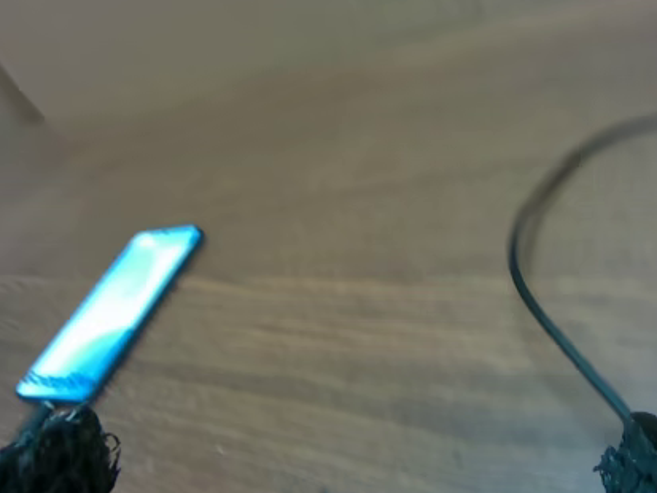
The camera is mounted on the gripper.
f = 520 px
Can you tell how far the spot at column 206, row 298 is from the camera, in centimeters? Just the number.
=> 37.0
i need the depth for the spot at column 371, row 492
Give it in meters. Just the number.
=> 0.217
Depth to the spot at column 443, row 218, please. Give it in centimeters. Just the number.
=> 32.7
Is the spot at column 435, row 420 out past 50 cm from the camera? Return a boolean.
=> False
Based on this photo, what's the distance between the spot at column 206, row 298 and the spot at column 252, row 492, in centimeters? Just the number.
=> 15.8
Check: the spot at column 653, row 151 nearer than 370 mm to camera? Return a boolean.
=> True
